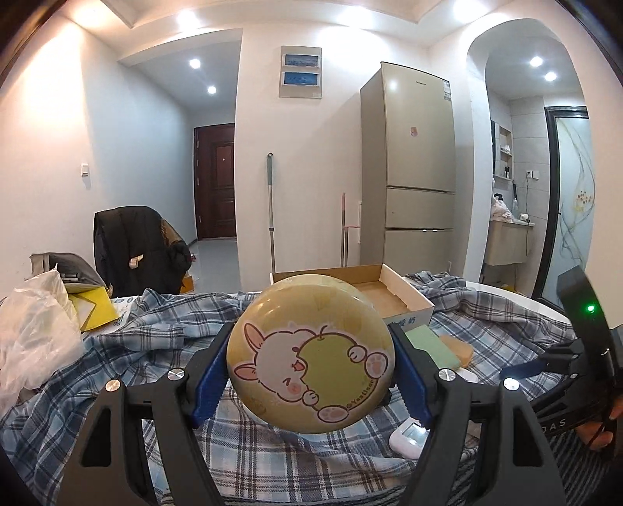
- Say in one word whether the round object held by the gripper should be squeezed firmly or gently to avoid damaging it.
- Gently
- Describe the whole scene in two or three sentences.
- A gripper holds a round, pale yellow object with a cartoon animal design above a surface covered in rumpled blue and white plaid cloth. An open box and a few small items lie on the cloth, with a white plastic bag to the left. Behind are white walls, a tall refrigerator, a dark reddish-brown door and an archway leading to a tiled room with a sink.
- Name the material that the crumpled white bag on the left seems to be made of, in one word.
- Plastic
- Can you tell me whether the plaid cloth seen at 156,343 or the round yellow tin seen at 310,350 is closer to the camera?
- The round yellow tin.
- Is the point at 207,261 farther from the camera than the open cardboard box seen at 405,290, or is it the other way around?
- The point at 207,261.
